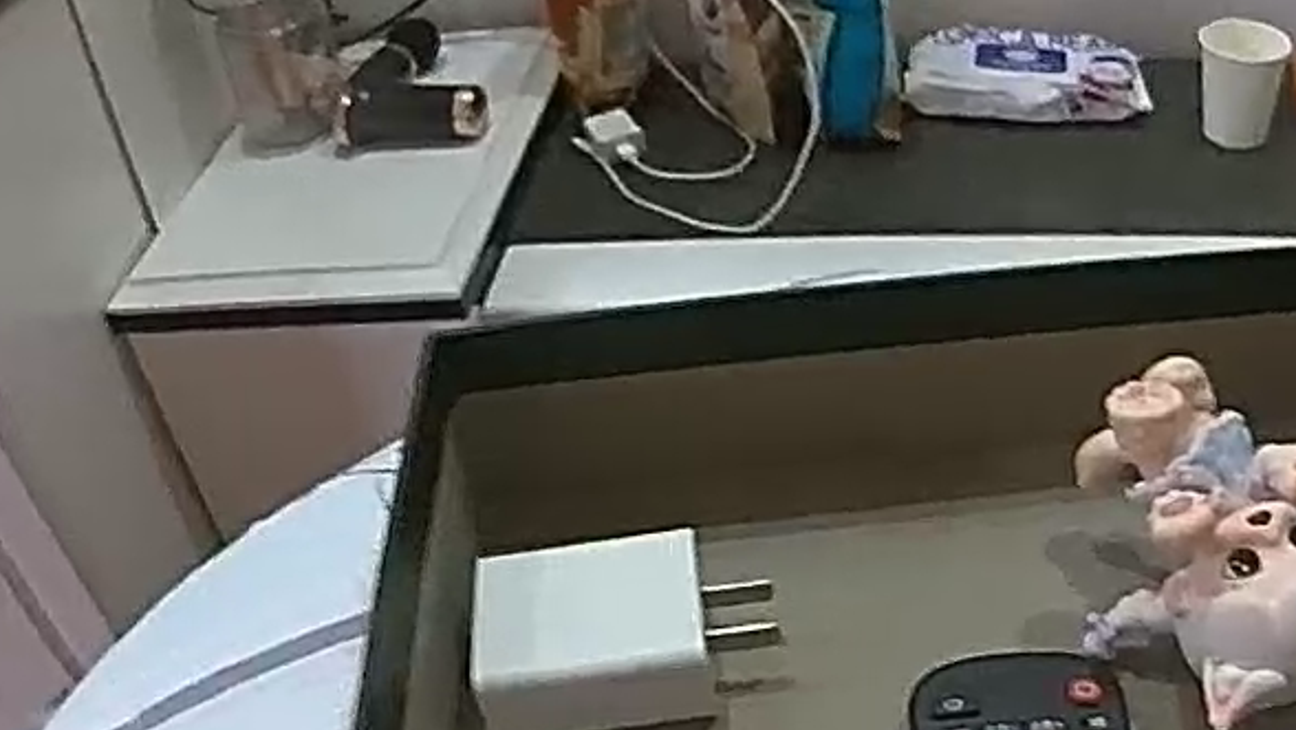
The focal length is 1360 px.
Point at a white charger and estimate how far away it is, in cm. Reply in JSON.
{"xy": [598, 638], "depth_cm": 27.8}
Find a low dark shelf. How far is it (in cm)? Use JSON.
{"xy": [1072, 175], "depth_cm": 100.5}
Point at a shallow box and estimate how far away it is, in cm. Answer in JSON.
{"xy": [389, 682], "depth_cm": 24.3}
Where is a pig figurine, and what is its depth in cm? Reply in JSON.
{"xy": [1237, 583], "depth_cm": 26.3}
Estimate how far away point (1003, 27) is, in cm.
112.8
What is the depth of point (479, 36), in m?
1.148
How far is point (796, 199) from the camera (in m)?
0.998
